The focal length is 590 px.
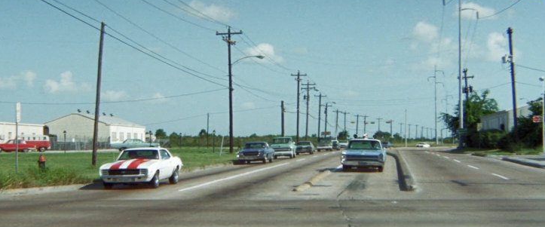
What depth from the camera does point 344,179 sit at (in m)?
22.6

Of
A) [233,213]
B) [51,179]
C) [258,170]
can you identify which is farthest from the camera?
[258,170]

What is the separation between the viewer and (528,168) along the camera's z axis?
2966 cm

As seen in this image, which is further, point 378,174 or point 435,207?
point 378,174

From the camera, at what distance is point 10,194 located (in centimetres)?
1811

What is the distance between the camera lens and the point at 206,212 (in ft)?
42.1

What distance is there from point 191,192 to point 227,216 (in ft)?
20.7

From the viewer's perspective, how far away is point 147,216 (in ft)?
39.5

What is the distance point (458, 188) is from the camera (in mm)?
18646

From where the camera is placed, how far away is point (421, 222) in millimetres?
10963

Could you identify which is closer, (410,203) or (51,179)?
(410,203)

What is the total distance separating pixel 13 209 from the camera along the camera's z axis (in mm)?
13773

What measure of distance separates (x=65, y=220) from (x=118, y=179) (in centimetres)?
786

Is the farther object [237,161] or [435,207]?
[237,161]

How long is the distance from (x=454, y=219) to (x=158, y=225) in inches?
219

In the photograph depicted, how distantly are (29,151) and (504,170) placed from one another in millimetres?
56787

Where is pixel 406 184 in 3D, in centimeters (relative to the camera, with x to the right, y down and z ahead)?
(448, 237, 1988)

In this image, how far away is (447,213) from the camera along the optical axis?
12359 millimetres

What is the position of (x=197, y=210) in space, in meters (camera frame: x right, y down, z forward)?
(-1.67, 2.16, 13.13)

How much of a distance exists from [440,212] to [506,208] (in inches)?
67.1

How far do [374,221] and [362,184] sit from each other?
9.28 meters

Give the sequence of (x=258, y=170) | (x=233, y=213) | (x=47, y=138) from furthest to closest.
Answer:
(x=47, y=138), (x=258, y=170), (x=233, y=213)

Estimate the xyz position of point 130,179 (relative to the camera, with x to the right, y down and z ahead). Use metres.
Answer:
(-4.61, 2.13, 19.21)
